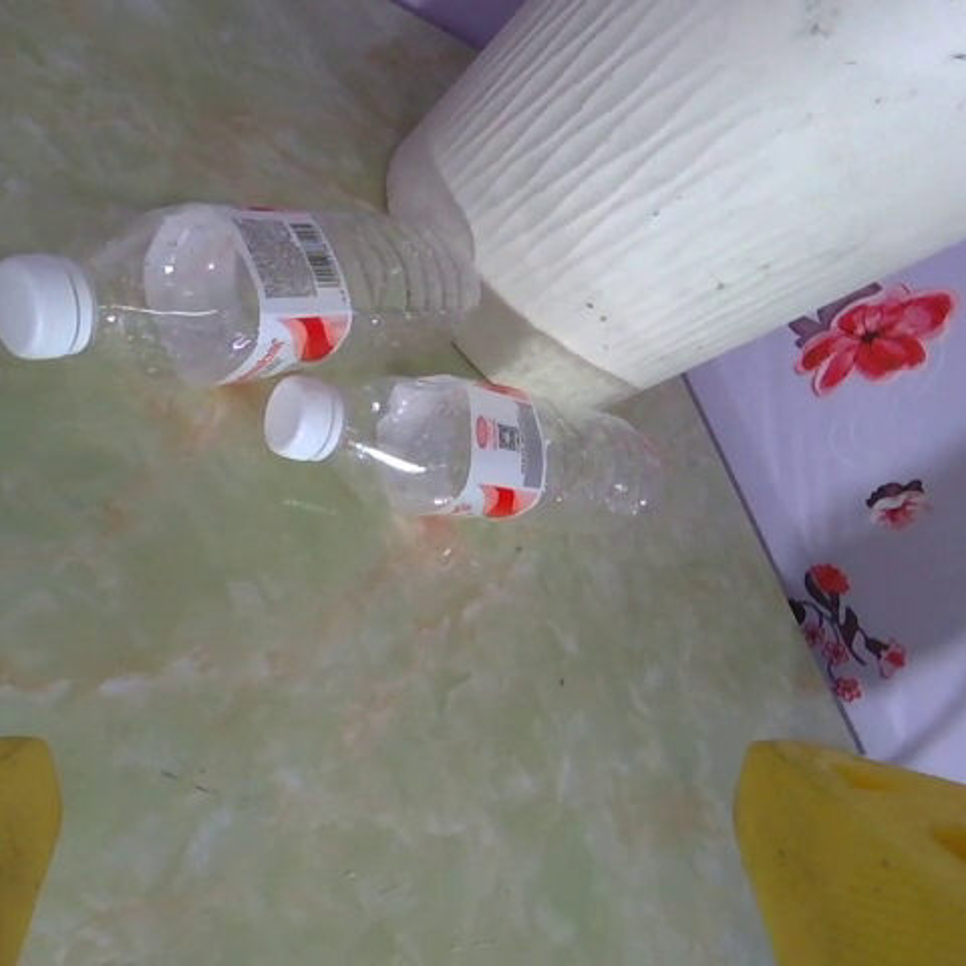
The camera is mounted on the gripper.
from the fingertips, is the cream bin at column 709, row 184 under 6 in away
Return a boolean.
False
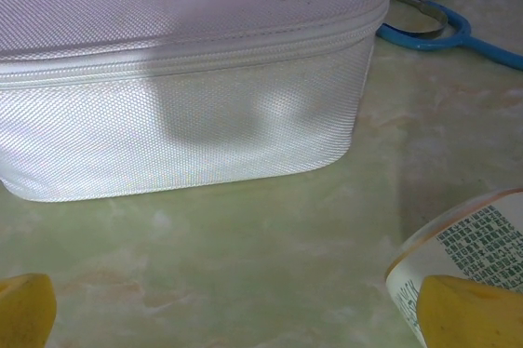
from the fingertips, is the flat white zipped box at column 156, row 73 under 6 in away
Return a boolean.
True
